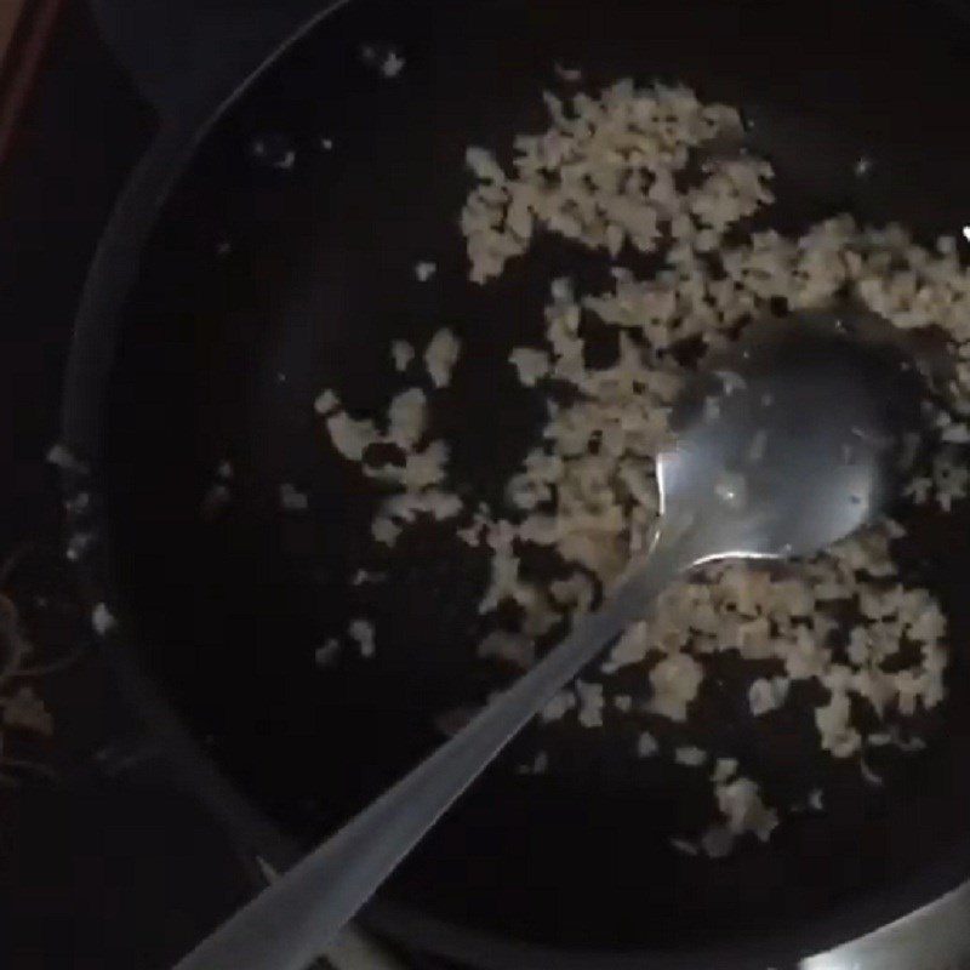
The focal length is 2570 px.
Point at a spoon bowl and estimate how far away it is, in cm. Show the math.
Position in the image: (791, 440)
Opposite edges: (665, 540), (902, 353)
Apparent size = √((902 − 665)² + (540 − 353)²) = 302 px
Actual size ≈ 6.3 cm
Depth = focal length × actual size / apparent size = 2570 × 6.3 / 302 = 53.6 cm
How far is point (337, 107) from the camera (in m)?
0.566
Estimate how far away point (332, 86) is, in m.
0.562
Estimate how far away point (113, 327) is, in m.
0.537
